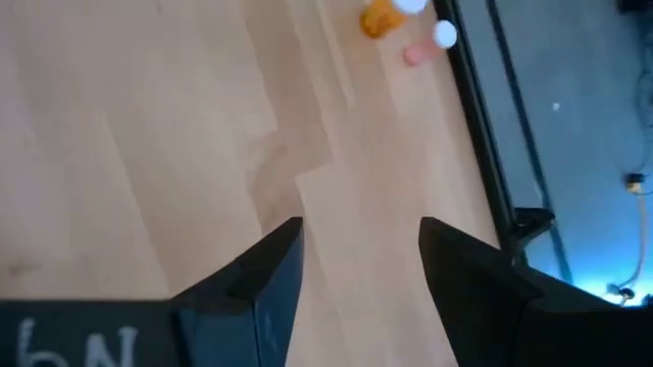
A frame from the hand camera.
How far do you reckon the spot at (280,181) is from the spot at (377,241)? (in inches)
5.0 inches.
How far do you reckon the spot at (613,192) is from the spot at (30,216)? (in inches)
100.5 inches.
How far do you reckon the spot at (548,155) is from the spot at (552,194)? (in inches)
8.1 inches.
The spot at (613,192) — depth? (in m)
1.934 metres.
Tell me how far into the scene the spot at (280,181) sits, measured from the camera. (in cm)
32.8 centimetres.
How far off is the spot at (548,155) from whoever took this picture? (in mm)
1734 millimetres.
